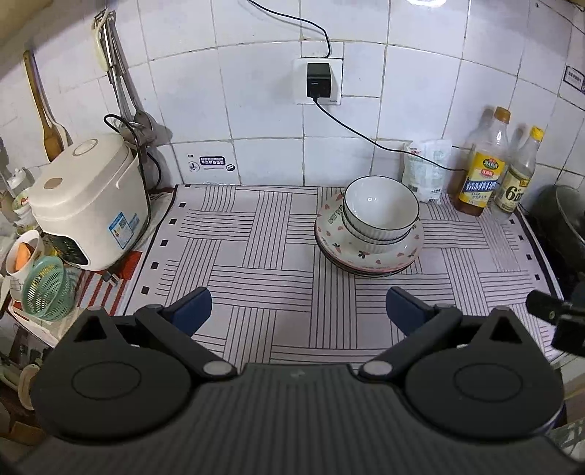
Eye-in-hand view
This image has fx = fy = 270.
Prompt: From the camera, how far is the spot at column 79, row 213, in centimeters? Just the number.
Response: 35.5

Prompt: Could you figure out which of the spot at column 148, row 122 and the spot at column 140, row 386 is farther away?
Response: spot at column 148, row 122

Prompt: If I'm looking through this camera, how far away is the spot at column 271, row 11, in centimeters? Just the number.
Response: 33.8

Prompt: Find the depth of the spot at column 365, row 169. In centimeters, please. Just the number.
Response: 57.8

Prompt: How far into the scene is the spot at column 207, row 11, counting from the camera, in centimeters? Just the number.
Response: 34.2

